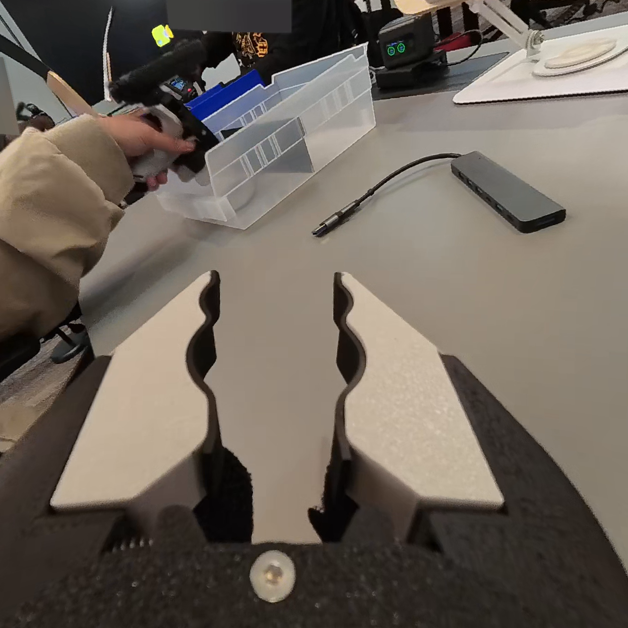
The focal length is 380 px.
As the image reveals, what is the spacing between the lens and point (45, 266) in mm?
388

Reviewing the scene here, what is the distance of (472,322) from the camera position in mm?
238

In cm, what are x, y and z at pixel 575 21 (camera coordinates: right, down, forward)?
(157.1, -177.7, 247.7)

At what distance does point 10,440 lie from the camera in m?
0.264

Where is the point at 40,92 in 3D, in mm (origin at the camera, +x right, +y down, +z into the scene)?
(-3032, -2436, 3943)

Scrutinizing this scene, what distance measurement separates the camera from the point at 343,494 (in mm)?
186

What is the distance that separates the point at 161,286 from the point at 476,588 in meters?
0.445

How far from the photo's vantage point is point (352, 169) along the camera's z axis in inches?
18.92

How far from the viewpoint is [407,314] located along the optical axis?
26.2 centimetres

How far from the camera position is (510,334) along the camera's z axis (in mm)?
223

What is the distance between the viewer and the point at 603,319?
210mm

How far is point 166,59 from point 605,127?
1.501ft

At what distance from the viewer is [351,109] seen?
519mm

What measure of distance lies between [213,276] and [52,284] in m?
0.383

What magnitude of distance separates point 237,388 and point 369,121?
45.4cm

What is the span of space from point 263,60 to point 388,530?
1.365 metres

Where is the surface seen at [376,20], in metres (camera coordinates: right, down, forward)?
(0.303, -1.474, 1.954)
